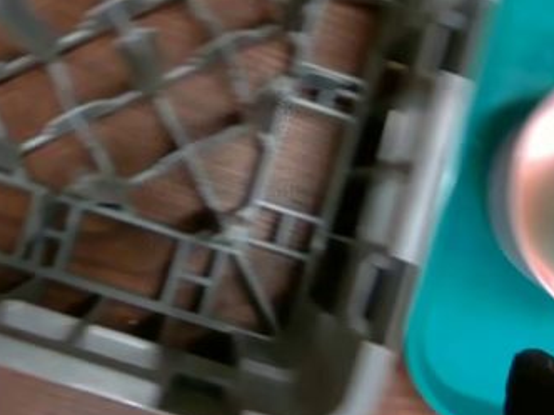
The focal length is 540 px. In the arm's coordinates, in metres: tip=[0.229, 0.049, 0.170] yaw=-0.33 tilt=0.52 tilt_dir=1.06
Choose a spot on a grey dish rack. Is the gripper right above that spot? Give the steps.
Grey dish rack: at (279, 379)
Where the gripper would land: (212, 266)
Gap right in the picture ≈ 0.025 m
Gap up in the picture ≈ -0.038 m
Picture right, in the arm's axes = (cos(yaw), sin(yaw)) = (cos(-0.33), sin(-0.33)) = (0.946, -0.324)
Picture up, in the arm's axes = (-sin(yaw), cos(yaw)) = (0.324, 0.946)
Move = gap right × picture right + gap up × picture up = 0.025 × (0.946, -0.324) + (-0.038) × (0.324, 0.946) = (0.011, -0.044) m
New position = tip + move = (0.229, 0.049) + (0.011, -0.044) = (0.240, 0.005) m
Distance to move = √(0.011² + (-0.044)²) = 0.045 m
Lined up (within 0.02 m)? 0.045 ≥ 0.02, so no
